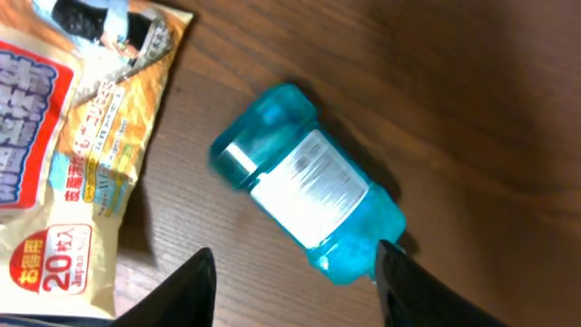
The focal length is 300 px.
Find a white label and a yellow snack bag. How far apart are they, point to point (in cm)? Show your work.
White label: at (304, 185), depth ≈ 16.5 cm
Yellow snack bag: at (83, 136), depth ≈ 17.7 cm
Gap across the image ≈ 13.6 cm
Depth gap = 17.7 - 16.5 = 1.2 cm
Distance = √(gap across the image² + depth gap²) = √(13.6² + 1.2²) = 13.7 cm
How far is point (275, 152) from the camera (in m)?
0.164
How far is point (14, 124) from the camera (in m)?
0.149
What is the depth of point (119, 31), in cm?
17.0
